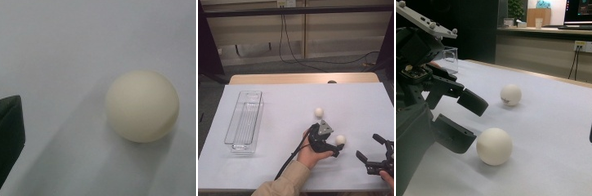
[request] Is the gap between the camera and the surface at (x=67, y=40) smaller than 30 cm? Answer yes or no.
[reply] Yes.
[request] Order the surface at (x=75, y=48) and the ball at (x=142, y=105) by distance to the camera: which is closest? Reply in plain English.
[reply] Of the surface at (x=75, y=48) and the ball at (x=142, y=105), the one in front from the camera's view is the ball at (x=142, y=105).
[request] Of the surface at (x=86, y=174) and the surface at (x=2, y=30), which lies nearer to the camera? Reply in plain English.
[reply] Of the surface at (x=86, y=174) and the surface at (x=2, y=30), the one in front from the camera's view is the surface at (x=86, y=174).
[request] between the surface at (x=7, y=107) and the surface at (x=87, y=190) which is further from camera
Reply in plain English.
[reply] In this photo, of the surface at (x=7, y=107) and the surface at (x=87, y=190), the more distant one is the surface at (x=87, y=190).
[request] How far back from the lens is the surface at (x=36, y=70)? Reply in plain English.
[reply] The distance between the lens and the surface at (x=36, y=70) is 15.8 cm.
